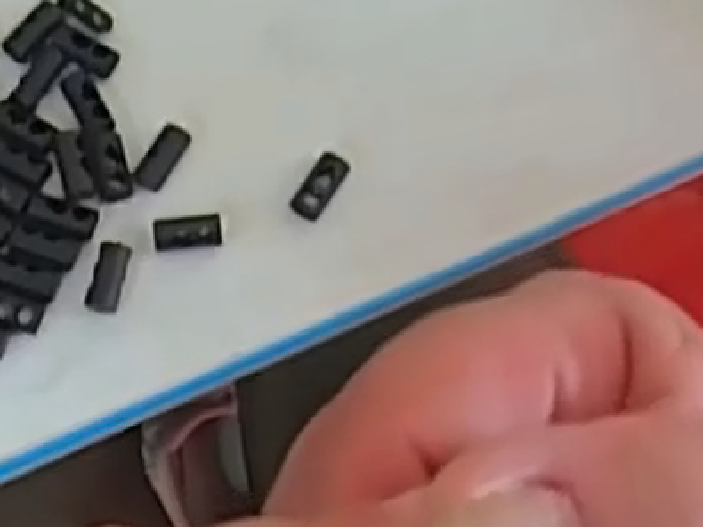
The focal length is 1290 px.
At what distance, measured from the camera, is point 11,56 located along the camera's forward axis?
343 mm

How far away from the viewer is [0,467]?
0.323 metres

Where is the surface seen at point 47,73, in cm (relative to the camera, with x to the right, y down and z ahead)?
(-8.3, -5.2, 34.3)

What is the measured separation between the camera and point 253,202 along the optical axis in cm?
34.5

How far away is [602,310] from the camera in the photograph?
0.606ft

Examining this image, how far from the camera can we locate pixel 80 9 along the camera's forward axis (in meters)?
0.352

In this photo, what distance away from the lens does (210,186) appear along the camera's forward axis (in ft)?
1.130

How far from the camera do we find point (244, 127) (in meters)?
0.352

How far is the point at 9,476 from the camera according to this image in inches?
12.71

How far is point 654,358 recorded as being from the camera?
179mm

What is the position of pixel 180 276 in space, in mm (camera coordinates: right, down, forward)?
(-45, 4, 337)

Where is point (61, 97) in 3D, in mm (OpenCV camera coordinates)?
(-79, -45, 343)
